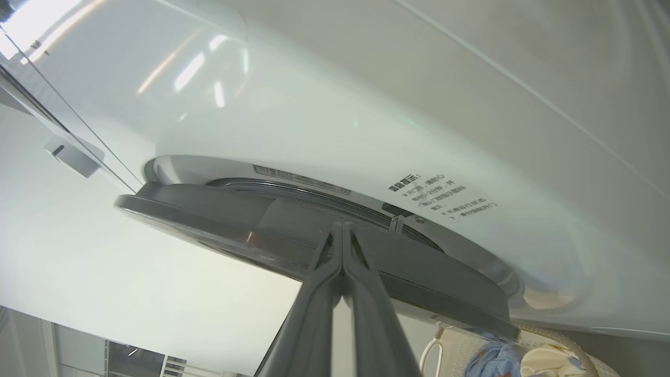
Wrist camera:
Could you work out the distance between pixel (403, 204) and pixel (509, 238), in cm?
My estimate is 6.8 cm.
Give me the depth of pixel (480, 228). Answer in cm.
15.3 cm.
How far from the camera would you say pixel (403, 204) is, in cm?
Estimated at 15.6 cm.
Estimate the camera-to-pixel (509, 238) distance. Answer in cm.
Around 15.6 cm.
